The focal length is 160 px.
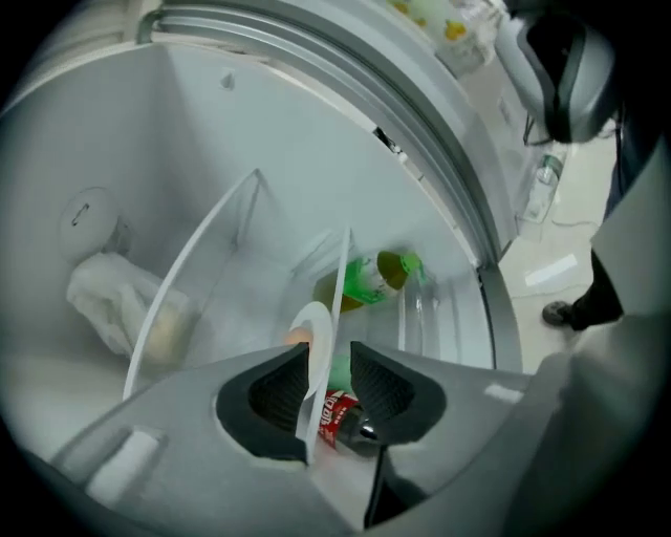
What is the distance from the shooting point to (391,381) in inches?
2.73

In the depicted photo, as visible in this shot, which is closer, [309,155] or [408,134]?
[408,134]

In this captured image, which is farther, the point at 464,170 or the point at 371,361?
the point at 464,170

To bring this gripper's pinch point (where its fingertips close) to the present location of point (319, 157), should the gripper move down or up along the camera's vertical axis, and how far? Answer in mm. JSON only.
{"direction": "up", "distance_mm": 216}

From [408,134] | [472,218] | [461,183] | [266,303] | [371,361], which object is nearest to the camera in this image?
[371,361]

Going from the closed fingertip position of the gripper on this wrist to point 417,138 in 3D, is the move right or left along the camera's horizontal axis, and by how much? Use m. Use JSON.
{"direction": "right", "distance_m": 0.099}

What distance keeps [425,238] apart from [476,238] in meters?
0.12

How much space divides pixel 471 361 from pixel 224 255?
0.69 m

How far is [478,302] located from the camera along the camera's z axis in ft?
1.00

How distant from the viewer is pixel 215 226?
373 mm

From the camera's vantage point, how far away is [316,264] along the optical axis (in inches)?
17.44

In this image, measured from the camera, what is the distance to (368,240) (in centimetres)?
33.8

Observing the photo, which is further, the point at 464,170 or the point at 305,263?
the point at 305,263

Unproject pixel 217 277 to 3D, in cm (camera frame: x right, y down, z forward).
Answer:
(-32.3, 2.8, 37.4)

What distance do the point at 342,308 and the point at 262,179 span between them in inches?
14.16

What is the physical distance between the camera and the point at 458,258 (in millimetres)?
332

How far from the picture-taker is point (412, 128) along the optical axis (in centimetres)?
14.8

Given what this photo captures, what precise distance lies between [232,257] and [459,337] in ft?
2.10

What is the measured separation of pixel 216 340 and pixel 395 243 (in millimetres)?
491

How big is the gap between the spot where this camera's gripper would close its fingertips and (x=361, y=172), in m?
0.23

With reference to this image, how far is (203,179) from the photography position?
249mm

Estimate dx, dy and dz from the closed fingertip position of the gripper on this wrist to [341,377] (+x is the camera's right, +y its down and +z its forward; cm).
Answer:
(0.5, 20.4, 21.6)

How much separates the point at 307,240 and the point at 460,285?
1.366 feet

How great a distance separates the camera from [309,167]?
8.71 inches

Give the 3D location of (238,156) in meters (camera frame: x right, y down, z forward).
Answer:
(-0.163, -0.186, 0.209)

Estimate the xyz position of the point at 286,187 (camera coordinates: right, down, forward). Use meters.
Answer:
(-0.086, -0.142, 0.256)

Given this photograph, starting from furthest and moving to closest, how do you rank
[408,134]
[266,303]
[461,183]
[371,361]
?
[266,303] > [461,183] > [408,134] > [371,361]
